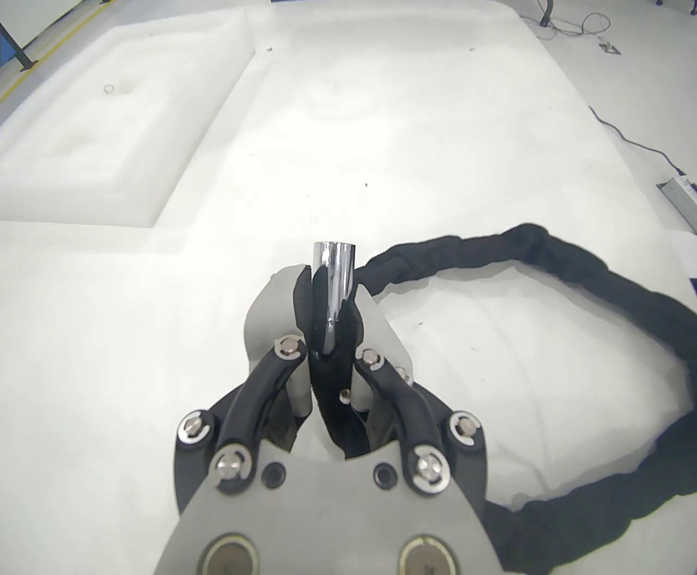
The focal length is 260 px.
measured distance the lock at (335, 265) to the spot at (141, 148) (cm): 19
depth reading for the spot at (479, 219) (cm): 18
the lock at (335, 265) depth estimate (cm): 11
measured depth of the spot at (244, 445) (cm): 6
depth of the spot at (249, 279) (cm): 17
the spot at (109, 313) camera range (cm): 17
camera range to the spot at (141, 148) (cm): 19
